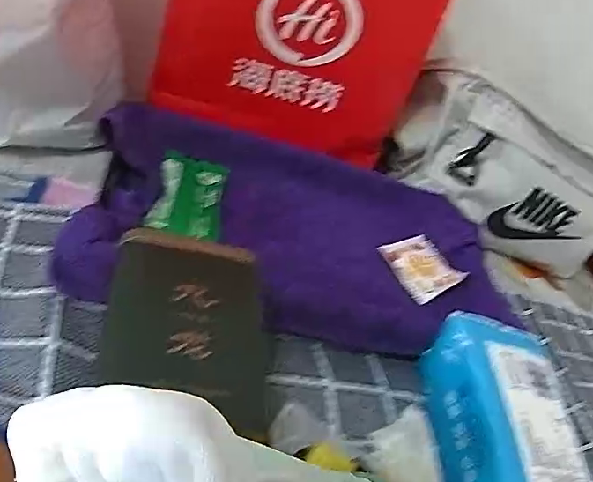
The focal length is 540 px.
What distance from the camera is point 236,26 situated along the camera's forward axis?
43.4 centimetres

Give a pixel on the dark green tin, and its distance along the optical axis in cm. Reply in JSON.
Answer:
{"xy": [190, 323], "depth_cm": 24.4}

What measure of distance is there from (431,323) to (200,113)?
0.27m

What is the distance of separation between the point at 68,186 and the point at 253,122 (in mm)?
178

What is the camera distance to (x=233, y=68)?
0.46m

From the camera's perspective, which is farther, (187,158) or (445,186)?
(445,186)

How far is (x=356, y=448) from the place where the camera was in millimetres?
298

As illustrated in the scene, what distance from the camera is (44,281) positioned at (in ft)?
1.00

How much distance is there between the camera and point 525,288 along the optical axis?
22.46 inches

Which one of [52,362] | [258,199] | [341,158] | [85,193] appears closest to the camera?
[52,362]

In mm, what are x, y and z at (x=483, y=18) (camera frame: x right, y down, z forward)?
(223, -272, 579)

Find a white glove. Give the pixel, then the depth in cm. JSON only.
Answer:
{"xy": [152, 457], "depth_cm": 10.2}

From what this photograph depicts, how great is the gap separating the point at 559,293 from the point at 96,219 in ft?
1.73

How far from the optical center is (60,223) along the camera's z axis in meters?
0.35

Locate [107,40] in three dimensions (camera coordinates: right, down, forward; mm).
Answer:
(-145, -171, 406)

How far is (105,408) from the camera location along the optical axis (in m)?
0.12

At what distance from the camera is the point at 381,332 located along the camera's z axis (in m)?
0.36

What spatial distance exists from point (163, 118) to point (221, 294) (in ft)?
0.82

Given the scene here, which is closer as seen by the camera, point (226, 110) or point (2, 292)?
point (2, 292)
